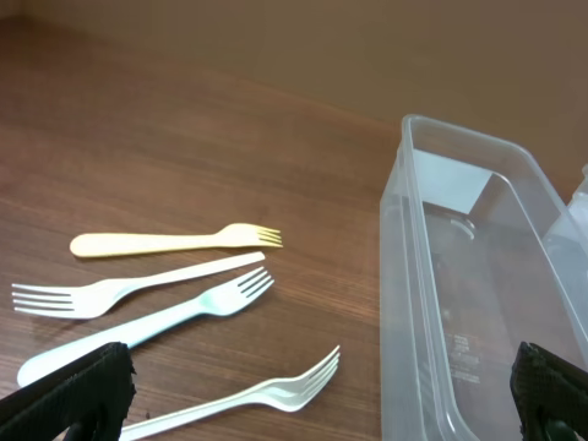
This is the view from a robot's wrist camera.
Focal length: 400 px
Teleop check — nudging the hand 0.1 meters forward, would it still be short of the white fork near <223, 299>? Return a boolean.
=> True
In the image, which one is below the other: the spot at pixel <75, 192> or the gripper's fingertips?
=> The gripper's fingertips
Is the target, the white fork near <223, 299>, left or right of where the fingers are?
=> Left
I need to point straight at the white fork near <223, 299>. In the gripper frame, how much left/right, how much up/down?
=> 0.072 meters left / 0.104 meters down
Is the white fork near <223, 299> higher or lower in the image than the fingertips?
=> Higher
